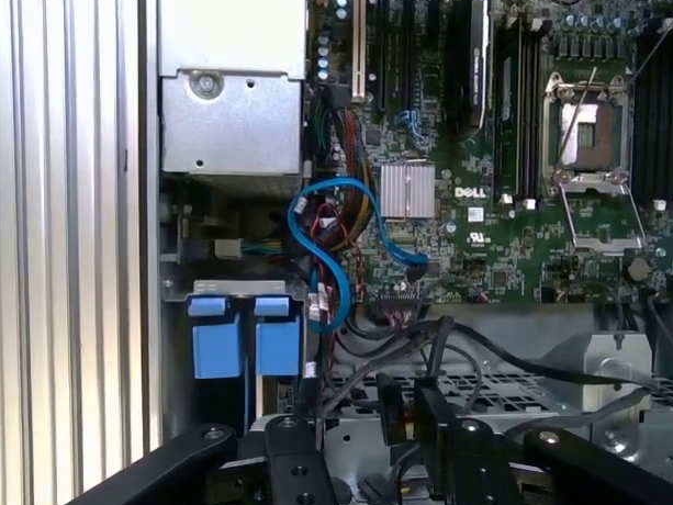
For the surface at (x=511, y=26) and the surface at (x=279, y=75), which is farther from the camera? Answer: the surface at (x=511, y=26)
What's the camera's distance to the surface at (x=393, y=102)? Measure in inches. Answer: 13.8 inches
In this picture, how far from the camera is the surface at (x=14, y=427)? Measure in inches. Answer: 13.4 inches
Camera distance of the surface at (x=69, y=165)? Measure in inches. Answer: 13.5 inches
